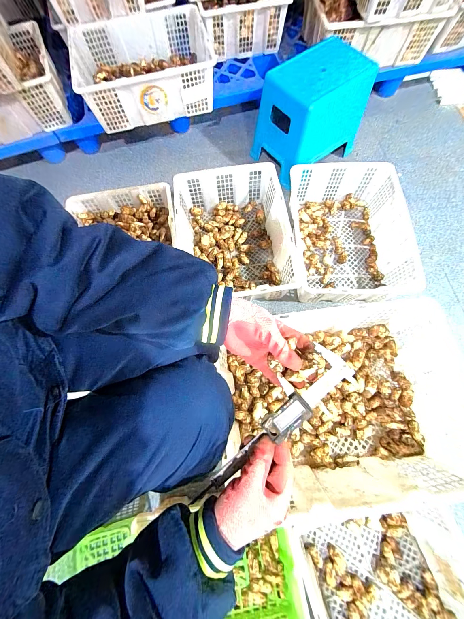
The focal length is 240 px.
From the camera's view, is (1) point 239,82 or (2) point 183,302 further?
(1) point 239,82

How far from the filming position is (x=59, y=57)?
3.955 ft

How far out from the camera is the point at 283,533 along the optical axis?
51.7cm

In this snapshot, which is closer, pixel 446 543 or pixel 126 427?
pixel 126 427

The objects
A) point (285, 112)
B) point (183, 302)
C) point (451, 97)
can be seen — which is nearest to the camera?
point (183, 302)

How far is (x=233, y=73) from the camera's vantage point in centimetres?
102.5

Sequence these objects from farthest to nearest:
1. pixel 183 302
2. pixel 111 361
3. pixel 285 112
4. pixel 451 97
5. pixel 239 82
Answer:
pixel 451 97 → pixel 239 82 → pixel 285 112 → pixel 111 361 → pixel 183 302

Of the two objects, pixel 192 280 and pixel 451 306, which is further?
pixel 451 306

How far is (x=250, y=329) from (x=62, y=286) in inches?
8.53

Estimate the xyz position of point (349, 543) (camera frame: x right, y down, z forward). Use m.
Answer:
(0.302, 0.599, 0.626)

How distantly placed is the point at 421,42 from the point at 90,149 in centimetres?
138.6

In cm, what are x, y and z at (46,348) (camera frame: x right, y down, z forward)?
(-24.9, 5.3, 32.9)

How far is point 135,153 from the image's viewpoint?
108.4 centimetres

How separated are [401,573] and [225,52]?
71.58 inches

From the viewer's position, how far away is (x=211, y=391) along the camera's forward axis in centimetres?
33.7

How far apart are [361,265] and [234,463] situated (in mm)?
793

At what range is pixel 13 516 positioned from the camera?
17.0 centimetres

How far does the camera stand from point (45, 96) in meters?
0.840

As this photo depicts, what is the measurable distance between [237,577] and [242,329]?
0.582 metres

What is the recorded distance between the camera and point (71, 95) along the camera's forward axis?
99.5 cm

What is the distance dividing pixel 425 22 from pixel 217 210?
3.196 ft

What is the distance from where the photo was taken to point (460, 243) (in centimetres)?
88.8

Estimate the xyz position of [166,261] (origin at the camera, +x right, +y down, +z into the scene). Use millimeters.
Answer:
(-79, -58, 293)
